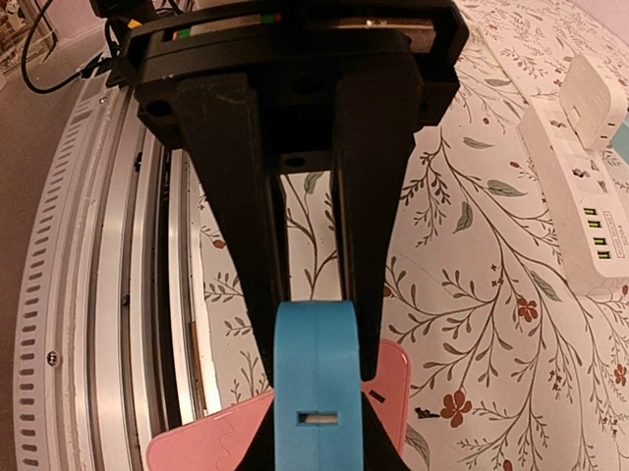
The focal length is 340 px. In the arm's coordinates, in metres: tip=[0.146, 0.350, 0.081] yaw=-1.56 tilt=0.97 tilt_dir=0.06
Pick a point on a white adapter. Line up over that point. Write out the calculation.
White adapter: pixel (588, 215)
Going straight down, the gripper lands at: (320, 406)
Gap right in the image ~ 0.170 m
Gap up in the image ~ 0.089 m
Image right, in the arm's axes = (cos(yaw), sin(yaw)) = (cos(-1.56), sin(-1.56)) = (0.011, -1.000)
Image up, in the arm's axes = (-sin(yaw), cos(yaw)) = (1.000, 0.011)
Move = gap right * image right + gap up * image up = 0.170 * (0.011, -1.000) + 0.089 * (1.000, 0.011) = (0.091, -0.169) m
Target = tip + move = (0.146, 0.350) + (0.091, -0.169) = (0.237, 0.181) m
Distance to move = sqrt(0.091**2 + (-0.169)**2) = 0.192 m
Lined up before moving (within 0.02 m)? 0.192 >= 0.02, so no
